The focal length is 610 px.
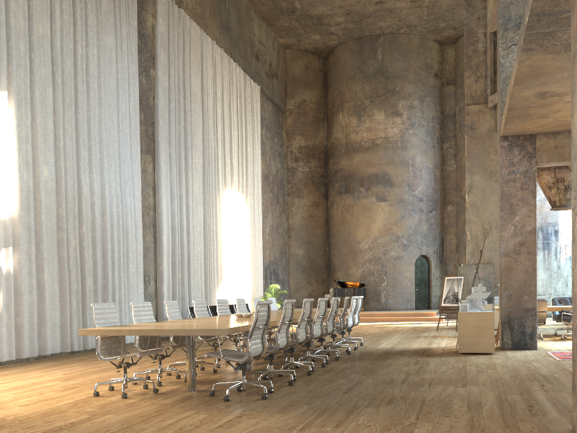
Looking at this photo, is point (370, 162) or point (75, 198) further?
point (370, 162)

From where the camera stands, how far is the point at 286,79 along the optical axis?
89.5ft

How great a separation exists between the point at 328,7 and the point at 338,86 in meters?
3.89

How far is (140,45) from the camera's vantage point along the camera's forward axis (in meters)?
15.2

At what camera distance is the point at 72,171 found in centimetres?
1192

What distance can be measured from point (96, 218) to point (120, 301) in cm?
189

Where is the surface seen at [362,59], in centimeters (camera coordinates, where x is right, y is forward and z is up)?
(304, 2625, 633)

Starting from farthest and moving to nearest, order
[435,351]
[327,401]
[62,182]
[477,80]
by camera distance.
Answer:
[477,80] → [62,182] → [435,351] → [327,401]

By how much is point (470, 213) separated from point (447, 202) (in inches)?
340

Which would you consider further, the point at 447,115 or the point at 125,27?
the point at 447,115

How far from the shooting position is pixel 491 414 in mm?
5067

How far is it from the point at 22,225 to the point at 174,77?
23.9 feet

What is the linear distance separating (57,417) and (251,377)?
2.93m

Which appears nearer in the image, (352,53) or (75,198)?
(75,198)

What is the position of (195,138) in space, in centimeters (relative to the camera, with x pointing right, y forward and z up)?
(-257, 1744, 210)

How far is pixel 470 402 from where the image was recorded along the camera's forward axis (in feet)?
18.5

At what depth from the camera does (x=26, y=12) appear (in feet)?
36.5

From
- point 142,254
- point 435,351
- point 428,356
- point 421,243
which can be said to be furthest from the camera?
point 421,243

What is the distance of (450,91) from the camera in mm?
26973

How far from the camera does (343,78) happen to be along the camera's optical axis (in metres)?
26.8

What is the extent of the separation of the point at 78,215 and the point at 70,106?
203 cm

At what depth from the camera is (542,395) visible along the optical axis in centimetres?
598

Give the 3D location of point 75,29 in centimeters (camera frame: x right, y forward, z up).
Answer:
(-409, 1249, 353)
